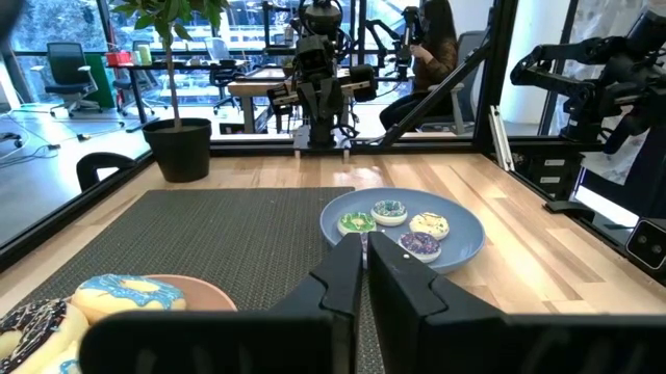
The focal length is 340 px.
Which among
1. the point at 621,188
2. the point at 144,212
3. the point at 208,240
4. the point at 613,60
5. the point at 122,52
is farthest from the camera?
the point at 122,52

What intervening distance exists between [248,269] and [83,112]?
485.2 cm

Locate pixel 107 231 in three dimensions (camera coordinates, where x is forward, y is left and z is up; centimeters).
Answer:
(42.3, 28.8, -5.2)

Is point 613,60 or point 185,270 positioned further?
point 613,60

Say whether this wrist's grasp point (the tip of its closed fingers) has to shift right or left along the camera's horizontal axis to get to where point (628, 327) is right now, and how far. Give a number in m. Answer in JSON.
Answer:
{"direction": "right", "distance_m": 0.020}

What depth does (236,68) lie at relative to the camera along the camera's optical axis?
327.0 centimetres

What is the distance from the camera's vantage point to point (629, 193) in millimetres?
2059

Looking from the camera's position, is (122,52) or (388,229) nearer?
(388,229)

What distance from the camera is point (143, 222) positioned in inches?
17.45

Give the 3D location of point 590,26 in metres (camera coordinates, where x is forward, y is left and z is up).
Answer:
(2.087, -1.595, 1.027)

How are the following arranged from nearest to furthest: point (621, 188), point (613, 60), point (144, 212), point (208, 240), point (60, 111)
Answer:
point (208, 240) < point (144, 212) < point (613, 60) < point (621, 188) < point (60, 111)

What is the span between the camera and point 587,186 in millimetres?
2247

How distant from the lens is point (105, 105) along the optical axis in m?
3.946

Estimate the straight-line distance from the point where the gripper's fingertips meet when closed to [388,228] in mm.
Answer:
328

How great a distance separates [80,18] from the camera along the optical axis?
3594 millimetres

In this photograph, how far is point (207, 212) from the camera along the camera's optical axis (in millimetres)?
472

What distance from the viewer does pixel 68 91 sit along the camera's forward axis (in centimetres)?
374.1

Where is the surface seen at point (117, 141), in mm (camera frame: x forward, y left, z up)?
(3246, 2121, 472)

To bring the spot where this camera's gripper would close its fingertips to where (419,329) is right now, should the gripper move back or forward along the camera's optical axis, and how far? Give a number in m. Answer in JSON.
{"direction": "back", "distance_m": 0.051}

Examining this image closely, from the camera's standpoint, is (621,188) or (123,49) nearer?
(621,188)

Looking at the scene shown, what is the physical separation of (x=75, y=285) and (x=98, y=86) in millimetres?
4514

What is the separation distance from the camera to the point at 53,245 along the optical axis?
0.393 metres

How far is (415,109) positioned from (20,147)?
12.720ft

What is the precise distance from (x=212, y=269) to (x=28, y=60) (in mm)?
4858

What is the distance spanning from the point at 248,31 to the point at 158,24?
307.7 cm

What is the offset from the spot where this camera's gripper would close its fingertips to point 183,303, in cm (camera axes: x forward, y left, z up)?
(15.7, 13.1, -7.1)

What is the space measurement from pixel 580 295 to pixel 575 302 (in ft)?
0.046
